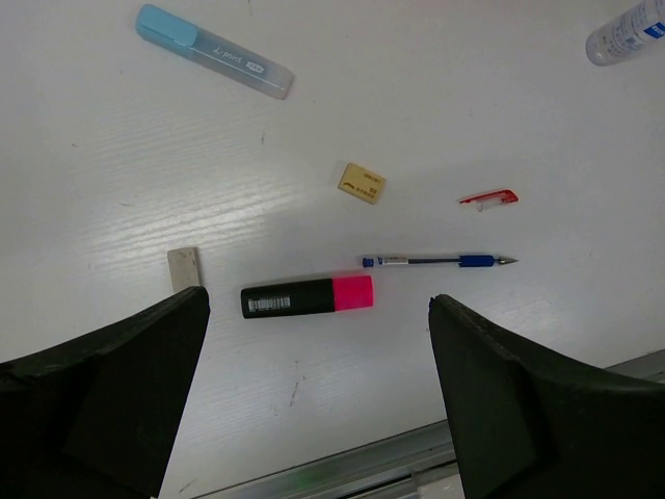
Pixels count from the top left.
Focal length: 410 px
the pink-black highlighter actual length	4 inches
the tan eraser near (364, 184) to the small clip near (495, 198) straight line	5 inches
